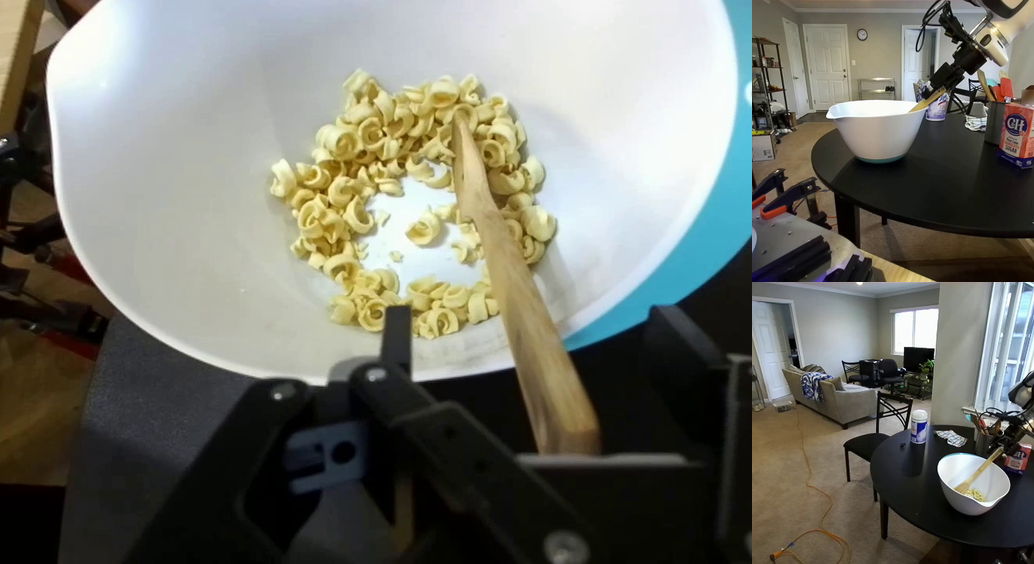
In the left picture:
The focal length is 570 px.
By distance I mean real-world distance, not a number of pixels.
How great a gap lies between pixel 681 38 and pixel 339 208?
225 millimetres

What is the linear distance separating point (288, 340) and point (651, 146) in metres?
0.192

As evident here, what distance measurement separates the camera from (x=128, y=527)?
363mm

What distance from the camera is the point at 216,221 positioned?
13.23 inches

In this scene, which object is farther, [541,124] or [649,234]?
[541,124]

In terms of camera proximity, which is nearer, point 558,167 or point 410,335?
point 410,335

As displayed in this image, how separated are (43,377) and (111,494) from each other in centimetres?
111.7

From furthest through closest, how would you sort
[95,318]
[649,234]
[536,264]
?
[95,318], [536,264], [649,234]

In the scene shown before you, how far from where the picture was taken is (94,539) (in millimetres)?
366

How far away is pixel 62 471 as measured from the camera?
123.5 cm

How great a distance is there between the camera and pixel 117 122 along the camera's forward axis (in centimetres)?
29.8

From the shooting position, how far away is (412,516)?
0.103 meters

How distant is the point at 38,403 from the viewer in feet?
4.298

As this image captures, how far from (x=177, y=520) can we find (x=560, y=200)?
0.989ft

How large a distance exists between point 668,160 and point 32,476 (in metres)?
1.373

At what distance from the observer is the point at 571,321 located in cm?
18.1

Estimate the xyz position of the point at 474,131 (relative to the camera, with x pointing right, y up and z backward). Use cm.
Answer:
(6.3, 9.7, -36.4)

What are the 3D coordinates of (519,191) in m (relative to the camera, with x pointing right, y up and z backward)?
(0.091, 0.058, -0.358)

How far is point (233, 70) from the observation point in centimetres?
34.9

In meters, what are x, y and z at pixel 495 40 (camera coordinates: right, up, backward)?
(0.073, 0.148, -0.347)

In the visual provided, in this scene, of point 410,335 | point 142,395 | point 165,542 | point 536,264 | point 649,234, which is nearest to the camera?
point 165,542

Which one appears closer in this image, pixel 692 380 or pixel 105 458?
pixel 692 380

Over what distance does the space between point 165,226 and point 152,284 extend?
0.053m
